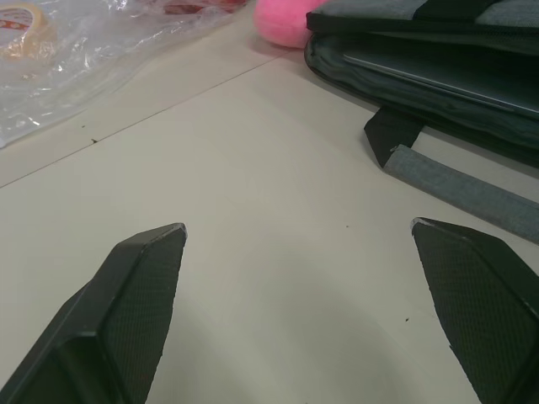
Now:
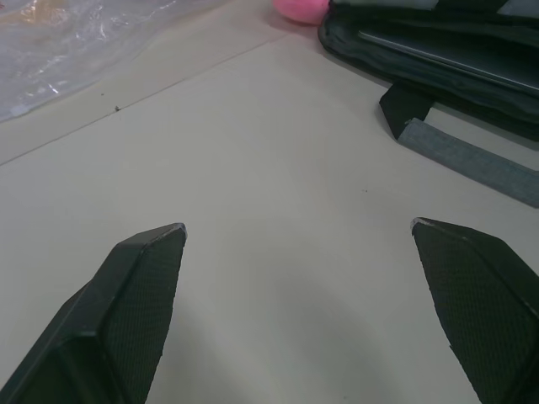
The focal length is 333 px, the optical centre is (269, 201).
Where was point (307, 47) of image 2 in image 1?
[293, 72]
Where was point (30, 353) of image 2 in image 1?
on the gripper
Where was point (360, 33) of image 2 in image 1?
[344, 56]
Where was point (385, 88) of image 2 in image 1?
[371, 113]
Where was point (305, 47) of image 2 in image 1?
[291, 72]
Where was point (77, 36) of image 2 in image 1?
[60, 69]
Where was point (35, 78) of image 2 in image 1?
[17, 111]
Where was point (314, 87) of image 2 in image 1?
[298, 114]
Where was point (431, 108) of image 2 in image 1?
[420, 134]
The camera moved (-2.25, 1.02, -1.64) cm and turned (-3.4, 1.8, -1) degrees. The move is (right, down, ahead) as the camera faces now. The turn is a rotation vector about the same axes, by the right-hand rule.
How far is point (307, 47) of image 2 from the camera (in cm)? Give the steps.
Match in image 1: (293, 72)
Lens distortion: small
Corrected for the turn = (293, 72) rotated by (3.4, -1.8, 1) degrees = (285, 49)
Shift in x = 285 − 307 = -22 px
Pixels from centre = 285 − 269 = 16 px
Depth = (focal length × move right − pixels from centre × move ahead) / shift = (333 × (-2.25) − 16 × (-1.64)) / (-22) = (-749.25 − (-26.24)) / (-22) = -723.01 / (-22) = 32.9 cm
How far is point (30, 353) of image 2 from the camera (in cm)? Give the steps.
Match in image 1: it moves with the camera, so can't triangulate
Depth ≈ 5.6 cm
